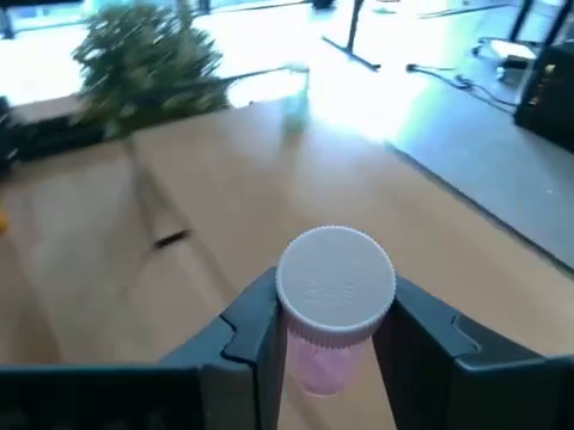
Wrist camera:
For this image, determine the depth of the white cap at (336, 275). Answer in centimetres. 8.3 cm
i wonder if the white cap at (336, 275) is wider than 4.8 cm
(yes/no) no
